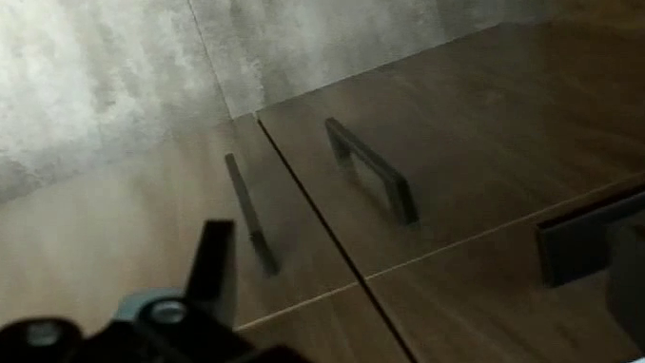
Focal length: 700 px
Operator: Does the spot at pixel (102, 156) or the spot at pixel (326, 221) sit farther from the camera? Tell me briefly.
Robot: The more distant is the spot at pixel (102, 156).
Operator: Is the spot at pixel (464, 339) located more distant from the camera compared to the spot at pixel (347, 48)? (yes/no)
Robot: No
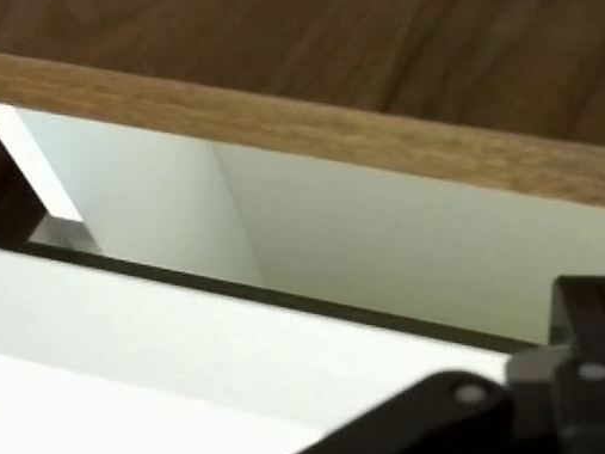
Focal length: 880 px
Operator: Does the spot at pixel (510, 80) or the spot at pixel (511, 417) sit farther from the camera? Tell me briefly.
Robot: The more distant is the spot at pixel (510, 80).
Operator: Is the spot at pixel (127, 258) located more distant from the camera compared to the spot at pixel (282, 226)? (yes/no)
Robot: No
